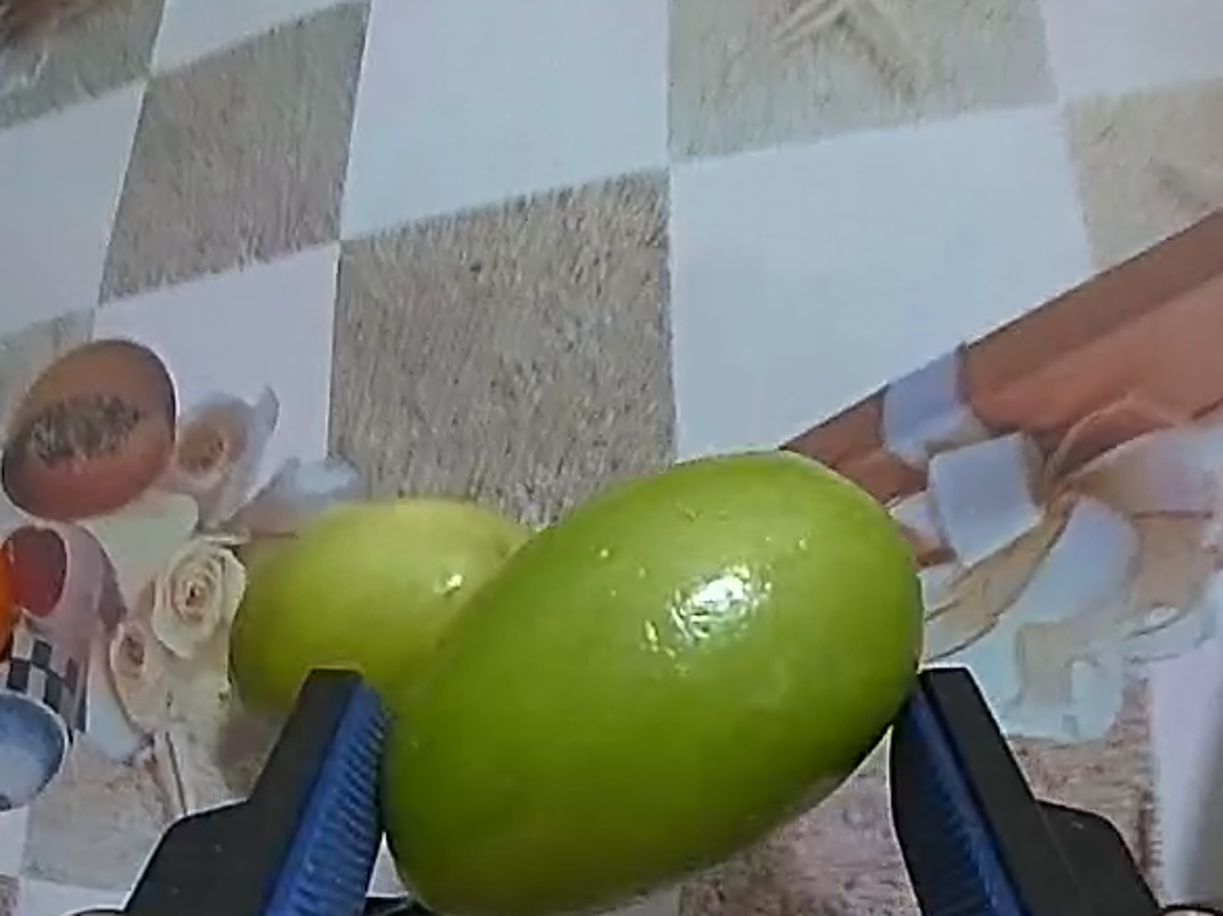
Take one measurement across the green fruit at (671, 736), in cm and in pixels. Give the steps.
Real size ~ 3.4 cm
Opposite edges: (548, 531), (738, 848)
Size in pixels = sqrt((738 - 548)**2 + (848 - 531)**2) = 370 px
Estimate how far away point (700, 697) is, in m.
0.106
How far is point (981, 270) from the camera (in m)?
0.190
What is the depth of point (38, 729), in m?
0.228
